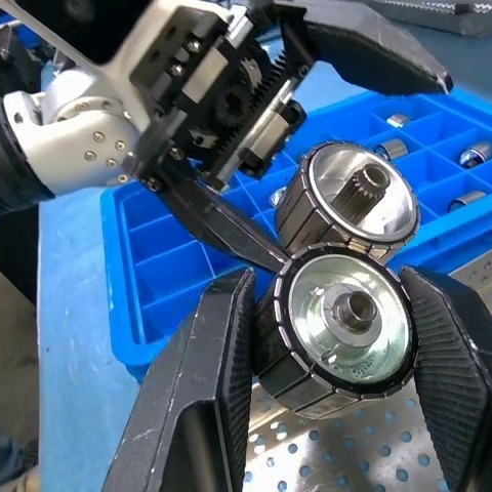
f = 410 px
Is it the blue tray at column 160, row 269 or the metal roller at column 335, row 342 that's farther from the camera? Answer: The blue tray
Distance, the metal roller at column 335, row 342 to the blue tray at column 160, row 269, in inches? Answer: 9.7 inches
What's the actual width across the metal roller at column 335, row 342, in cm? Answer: 3.4 centimeters
